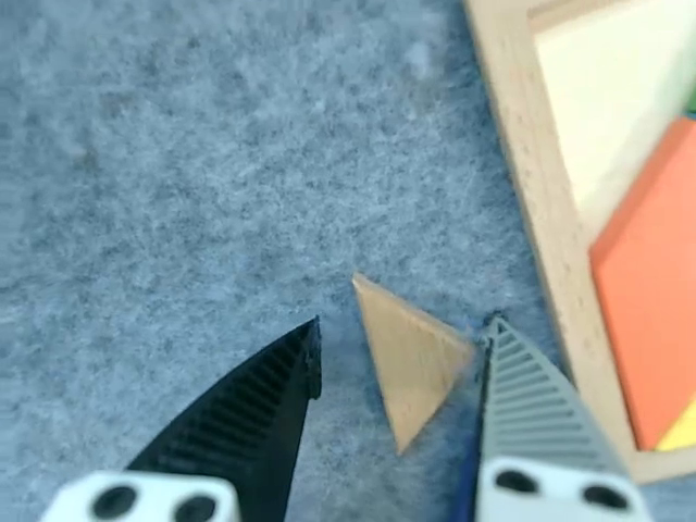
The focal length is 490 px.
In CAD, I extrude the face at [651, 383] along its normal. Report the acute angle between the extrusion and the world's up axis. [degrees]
2
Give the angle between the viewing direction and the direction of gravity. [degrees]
17
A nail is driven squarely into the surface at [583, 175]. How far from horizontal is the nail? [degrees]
86
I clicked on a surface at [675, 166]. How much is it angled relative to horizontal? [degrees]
28
